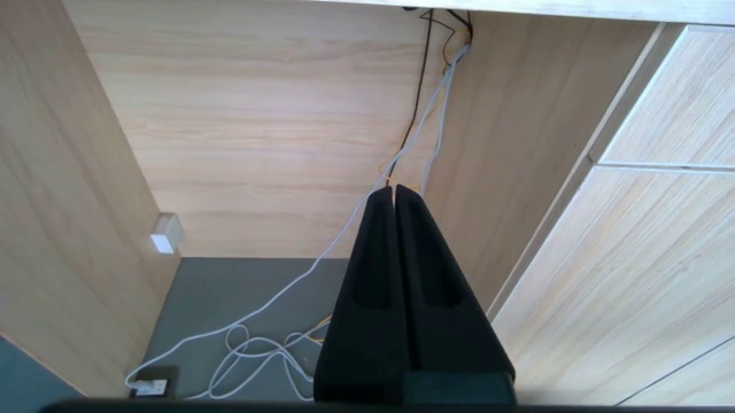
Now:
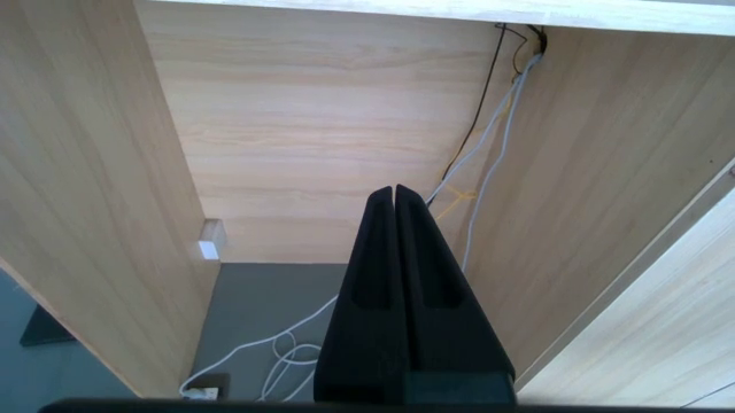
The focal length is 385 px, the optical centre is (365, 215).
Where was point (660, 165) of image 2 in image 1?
[543, 151]
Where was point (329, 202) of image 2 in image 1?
[281, 196]
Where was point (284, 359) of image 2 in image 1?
[235, 352]
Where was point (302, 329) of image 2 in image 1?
[253, 322]
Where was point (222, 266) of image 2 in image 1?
[182, 260]
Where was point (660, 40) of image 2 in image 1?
[545, 26]
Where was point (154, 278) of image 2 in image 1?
[92, 268]
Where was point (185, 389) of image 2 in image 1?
[131, 381]
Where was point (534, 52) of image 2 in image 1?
[464, 43]
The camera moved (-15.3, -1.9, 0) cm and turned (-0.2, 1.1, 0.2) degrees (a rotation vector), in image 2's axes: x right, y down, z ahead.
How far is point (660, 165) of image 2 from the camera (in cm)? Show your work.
Same point in image 1: (543, 151)
Lens distortion: small
Without the rotation = (543, 151) rotated by (0.2, -1.1, -0.2) degrees = (534, 150)
Parallax in x = 534 - 660 = -126 px
Pixels from centre = 534 - 365 = 169 px
Depth = (focal length * move right - pixels from centre * move ahead) / parallax = (385 * (-15.3) - 169 * 0) / (-126) = (-5890.5 - 0) / (-126) = -5890.5 / (-126) = 46.8 cm
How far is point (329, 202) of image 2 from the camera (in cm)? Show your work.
Same point in image 1: (281, 196)
Lens distortion: small
Without the rotation = (281, 196) rotated by (0.2, -1.1, -0.2) degrees = (273, 195)
Parallax in x = 273 - 329 = -56 px
Pixels from centre = 273 - 365 = -92 px
Depth = (focal length * move right - pixels from centre * move ahead) / parallax = (385 * (-15.3) - (-92) * 0) / (-56) = (-5890.5 - 0) / (-56) = -5890.5 / (-56) = 105.2 cm
